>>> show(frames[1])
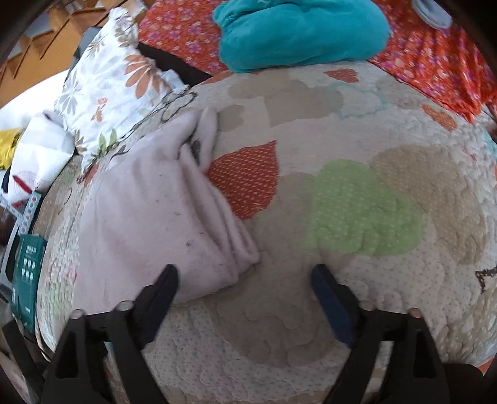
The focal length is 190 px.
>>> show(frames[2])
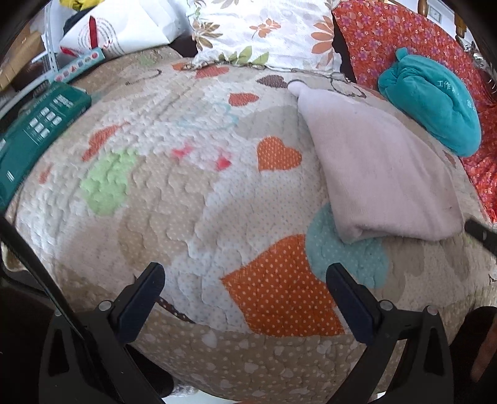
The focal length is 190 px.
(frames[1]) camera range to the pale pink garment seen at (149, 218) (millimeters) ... 141
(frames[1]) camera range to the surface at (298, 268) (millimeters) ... 114
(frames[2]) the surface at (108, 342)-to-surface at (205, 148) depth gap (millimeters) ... 169
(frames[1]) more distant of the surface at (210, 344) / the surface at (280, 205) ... surface at (280, 205)
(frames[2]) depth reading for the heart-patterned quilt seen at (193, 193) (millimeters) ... 168
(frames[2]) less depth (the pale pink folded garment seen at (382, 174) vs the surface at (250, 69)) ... pale pink folded garment seen at (382, 174)
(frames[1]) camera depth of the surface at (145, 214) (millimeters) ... 145
